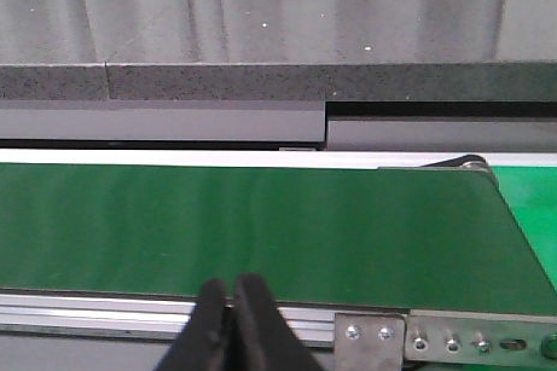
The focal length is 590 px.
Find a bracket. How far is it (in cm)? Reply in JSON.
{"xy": [369, 341], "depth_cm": 29.2}
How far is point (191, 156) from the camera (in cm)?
62.0
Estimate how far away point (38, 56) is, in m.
0.633
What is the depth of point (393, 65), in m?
0.563
